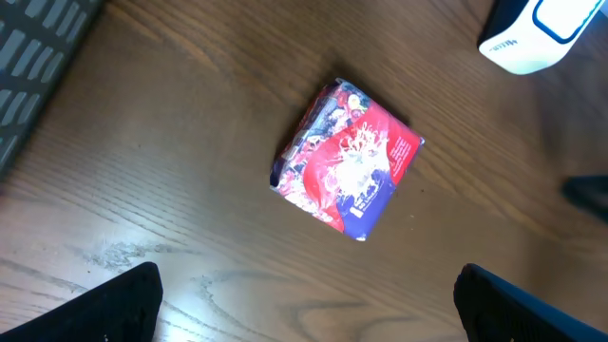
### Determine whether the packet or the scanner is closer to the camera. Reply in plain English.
The packet, I think.

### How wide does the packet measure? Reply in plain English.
I'd put it at 11.9 cm.

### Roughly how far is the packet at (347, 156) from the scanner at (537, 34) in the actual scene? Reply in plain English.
Looks like 28.0 cm.

